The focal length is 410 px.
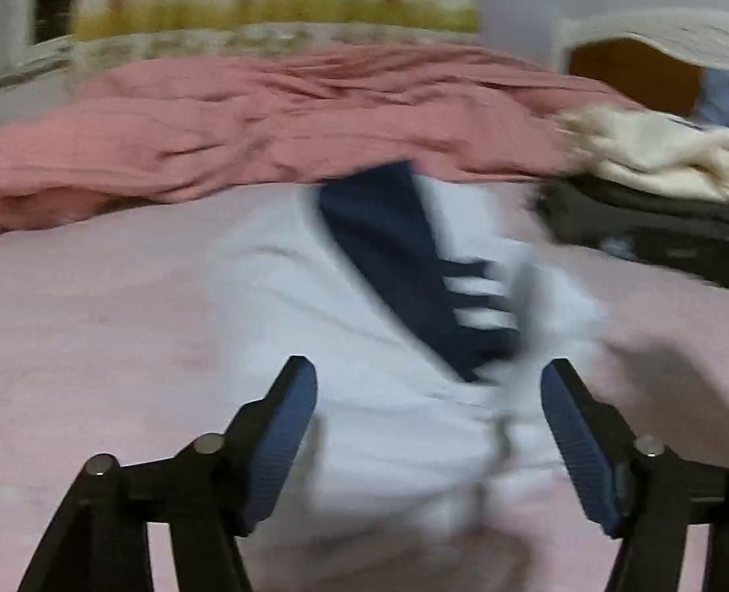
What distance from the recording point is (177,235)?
0.51m

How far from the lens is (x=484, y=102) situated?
2.287 ft

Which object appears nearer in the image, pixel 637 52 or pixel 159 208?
pixel 159 208

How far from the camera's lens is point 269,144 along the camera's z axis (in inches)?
26.87

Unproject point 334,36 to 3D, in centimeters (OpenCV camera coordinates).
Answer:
(-11.5, -75.5, 102.3)

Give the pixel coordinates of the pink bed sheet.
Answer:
[64, 358]

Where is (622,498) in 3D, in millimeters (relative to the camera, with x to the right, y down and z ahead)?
(47, 41, 59)

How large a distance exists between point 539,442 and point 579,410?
137 mm

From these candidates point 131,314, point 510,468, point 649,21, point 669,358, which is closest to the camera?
point 510,468

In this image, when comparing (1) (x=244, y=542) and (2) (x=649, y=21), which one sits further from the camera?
(2) (x=649, y=21)

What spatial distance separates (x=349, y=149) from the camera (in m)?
0.67

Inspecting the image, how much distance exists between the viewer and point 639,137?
1.323 feet

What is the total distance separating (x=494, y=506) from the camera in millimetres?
188

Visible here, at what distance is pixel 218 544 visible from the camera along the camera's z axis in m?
0.06

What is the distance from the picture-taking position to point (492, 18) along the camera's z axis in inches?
46.79

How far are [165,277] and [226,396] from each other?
211mm

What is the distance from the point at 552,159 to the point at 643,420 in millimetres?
621

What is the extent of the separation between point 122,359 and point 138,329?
4.0 centimetres
